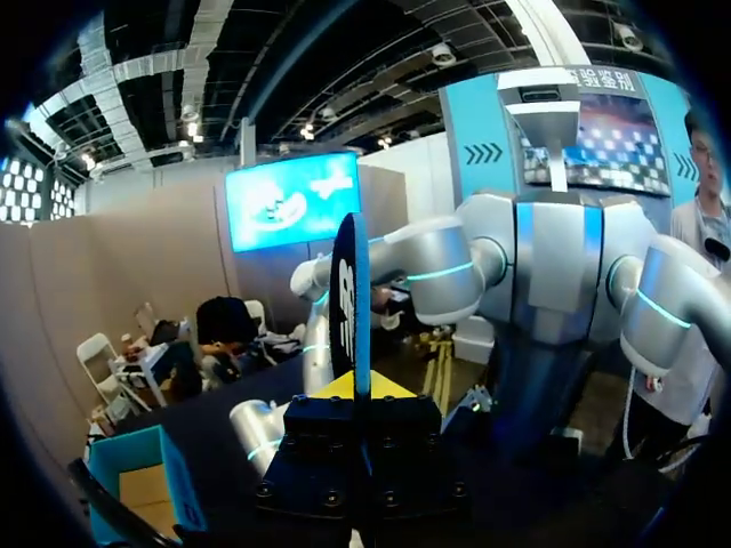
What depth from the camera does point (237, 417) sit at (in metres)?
0.387

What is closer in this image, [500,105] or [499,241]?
[499,241]

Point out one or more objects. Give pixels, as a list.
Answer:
- insole (355, 297)

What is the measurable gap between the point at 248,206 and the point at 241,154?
541.9 centimetres

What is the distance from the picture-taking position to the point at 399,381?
1.913 metres

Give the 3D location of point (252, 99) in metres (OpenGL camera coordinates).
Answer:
(-2.859, 4.646, -4.477)

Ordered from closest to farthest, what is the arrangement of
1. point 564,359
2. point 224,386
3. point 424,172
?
point 564,359 < point 224,386 < point 424,172

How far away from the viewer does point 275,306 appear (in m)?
2.081

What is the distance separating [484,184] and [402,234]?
1883 mm

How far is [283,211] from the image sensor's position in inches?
65.81

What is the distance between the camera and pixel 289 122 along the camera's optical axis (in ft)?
17.865

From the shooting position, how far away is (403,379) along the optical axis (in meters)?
1.933

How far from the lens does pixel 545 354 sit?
529mm

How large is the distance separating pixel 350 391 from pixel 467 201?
613 mm

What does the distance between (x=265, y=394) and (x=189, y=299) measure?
152.3 centimetres

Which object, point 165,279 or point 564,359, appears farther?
point 165,279

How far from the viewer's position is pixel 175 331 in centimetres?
137.4

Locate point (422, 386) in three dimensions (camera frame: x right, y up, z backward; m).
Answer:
(0.478, -0.876, -1.805)
